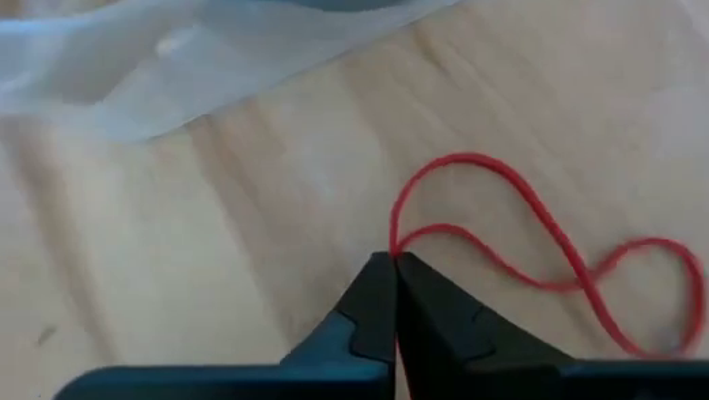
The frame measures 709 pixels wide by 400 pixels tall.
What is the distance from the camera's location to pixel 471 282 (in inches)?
4.84

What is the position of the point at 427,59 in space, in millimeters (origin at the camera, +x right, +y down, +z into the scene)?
(22, -43, 133)

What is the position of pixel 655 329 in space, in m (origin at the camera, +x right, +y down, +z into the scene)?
(0.082, 0.035, 0.121)

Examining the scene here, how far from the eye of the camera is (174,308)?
0.123m

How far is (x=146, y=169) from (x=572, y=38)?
135 millimetres

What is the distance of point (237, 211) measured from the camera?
0.417ft

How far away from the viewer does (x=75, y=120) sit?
132 mm

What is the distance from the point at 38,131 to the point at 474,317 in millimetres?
137

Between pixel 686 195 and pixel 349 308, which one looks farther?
pixel 686 195

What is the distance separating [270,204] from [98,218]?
5.1 cm

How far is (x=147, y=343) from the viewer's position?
0.122 metres

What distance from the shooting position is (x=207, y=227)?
0.127 metres

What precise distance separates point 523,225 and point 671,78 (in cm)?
6.5

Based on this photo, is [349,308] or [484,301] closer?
[349,308]

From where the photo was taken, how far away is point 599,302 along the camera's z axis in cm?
12.0

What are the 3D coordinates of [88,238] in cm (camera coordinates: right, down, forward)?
(-7.7, 1.1, 12.7)

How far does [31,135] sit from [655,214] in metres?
0.186

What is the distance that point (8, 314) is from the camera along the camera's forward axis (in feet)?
0.406

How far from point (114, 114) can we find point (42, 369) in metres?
0.075

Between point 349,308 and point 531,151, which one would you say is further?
point 531,151

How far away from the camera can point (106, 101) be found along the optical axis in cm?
13.0
